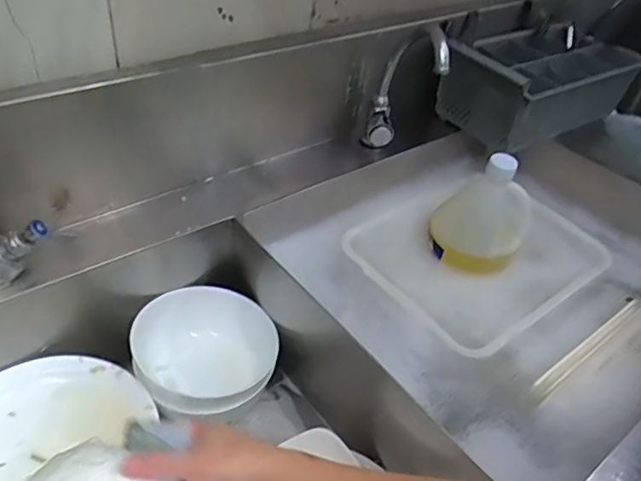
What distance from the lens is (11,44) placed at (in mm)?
591

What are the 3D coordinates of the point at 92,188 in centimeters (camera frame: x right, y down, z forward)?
(-28.5, -6.5, 68.4)

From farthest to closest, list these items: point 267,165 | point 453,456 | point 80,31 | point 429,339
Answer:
point 267,165 > point 429,339 > point 80,31 > point 453,456

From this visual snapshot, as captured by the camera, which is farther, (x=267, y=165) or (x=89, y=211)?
(x=267, y=165)

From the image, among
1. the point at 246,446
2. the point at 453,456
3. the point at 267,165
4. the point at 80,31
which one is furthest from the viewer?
the point at 267,165

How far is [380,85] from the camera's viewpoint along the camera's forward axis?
2.763ft

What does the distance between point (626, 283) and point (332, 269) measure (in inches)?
18.10

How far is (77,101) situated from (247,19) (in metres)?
0.25

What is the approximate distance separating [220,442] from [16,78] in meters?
0.47

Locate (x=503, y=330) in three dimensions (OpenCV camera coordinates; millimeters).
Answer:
(253, 124, 755)

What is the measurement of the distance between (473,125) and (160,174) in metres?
0.54

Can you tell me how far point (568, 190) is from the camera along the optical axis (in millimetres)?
917

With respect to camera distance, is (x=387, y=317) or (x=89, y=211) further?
(x=387, y=317)

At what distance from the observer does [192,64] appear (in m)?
0.73

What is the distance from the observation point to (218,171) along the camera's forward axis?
2.642 ft

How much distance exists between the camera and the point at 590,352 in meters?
0.75

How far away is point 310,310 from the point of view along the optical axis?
2.183ft

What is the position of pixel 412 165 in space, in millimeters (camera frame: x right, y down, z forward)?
(156, -127, 924)

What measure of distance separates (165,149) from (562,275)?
24.67 inches

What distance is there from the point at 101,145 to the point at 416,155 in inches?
19.66

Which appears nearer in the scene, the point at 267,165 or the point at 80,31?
the point at 80,31

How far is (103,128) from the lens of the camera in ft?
2.20

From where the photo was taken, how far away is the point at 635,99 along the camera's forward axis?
1.32m
